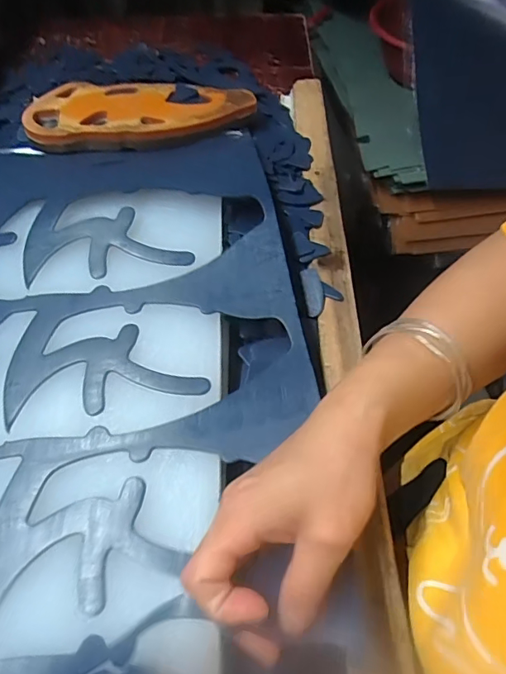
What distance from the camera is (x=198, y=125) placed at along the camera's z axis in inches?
19.63

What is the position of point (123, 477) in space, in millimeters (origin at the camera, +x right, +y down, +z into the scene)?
(-78, 84, 295)

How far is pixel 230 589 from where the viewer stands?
221mm

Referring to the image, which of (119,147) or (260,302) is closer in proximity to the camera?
(260,302)

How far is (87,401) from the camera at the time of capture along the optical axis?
1.069 feet

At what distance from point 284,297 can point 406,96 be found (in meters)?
0.828

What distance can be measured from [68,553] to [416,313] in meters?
0.240

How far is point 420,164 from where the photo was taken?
3.028 ft

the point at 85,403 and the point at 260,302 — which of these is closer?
the point at 85,403

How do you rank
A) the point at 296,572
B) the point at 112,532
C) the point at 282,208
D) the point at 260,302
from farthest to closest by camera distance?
the point at 282,208, the point at 260,302, the point at 112,532, the point at 296,572

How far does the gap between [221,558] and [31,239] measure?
0.312 m

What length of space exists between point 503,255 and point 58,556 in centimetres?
30.8

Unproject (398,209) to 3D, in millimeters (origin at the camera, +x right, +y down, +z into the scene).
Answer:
(292, -257, 988)

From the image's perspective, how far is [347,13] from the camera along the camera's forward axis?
1.301m

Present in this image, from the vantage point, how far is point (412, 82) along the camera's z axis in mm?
978

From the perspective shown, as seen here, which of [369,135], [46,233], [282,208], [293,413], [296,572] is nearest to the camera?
[296,572]

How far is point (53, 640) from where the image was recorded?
0.247m

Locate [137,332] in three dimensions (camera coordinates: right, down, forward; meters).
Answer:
(-0.084, -0.003, 0.357)

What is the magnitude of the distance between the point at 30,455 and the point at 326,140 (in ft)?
1.467

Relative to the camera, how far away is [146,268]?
0.396 metres

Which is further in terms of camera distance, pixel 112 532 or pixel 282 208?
pixel 282 208

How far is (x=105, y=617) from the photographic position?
0.829ft

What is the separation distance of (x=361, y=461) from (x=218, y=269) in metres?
0.206
